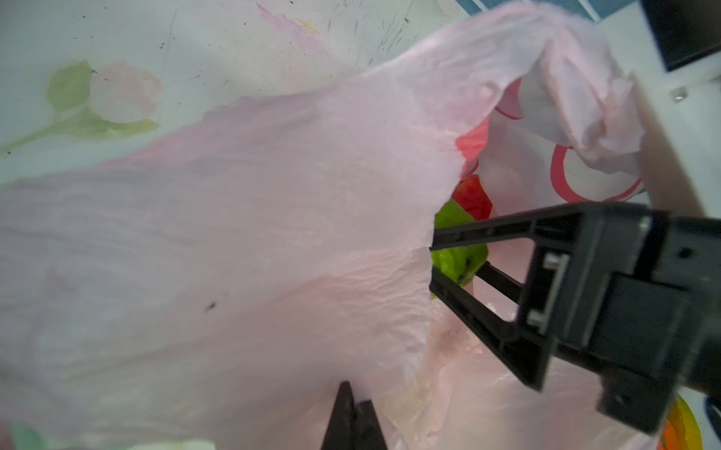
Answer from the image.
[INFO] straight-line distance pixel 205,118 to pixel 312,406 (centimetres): 20
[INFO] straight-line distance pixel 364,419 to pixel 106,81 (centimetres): 25
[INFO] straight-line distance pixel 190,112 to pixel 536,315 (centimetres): 25
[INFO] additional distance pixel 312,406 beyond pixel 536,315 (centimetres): 3
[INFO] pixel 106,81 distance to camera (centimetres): 17
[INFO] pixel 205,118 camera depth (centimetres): 19
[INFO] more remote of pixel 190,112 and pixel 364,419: pixel 190,112
